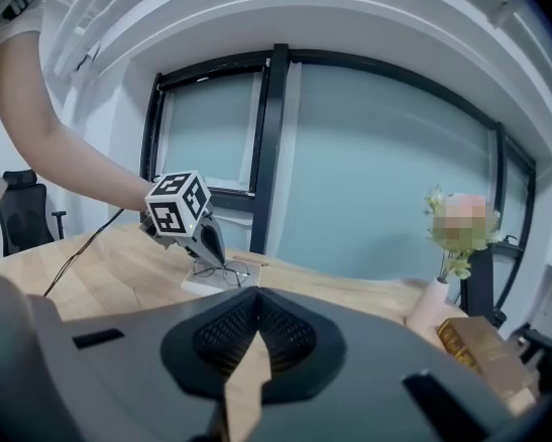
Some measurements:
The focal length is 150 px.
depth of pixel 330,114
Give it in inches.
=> roughly 26.5 inches
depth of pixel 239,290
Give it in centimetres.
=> roughly 10.1 centimetres
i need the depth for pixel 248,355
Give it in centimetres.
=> roughly 18.6 centimetres
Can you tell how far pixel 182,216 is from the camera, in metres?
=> roughly 0.184 metres
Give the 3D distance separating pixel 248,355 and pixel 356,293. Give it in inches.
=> roughly 12.4 inches
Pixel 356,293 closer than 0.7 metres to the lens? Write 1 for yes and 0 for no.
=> 1
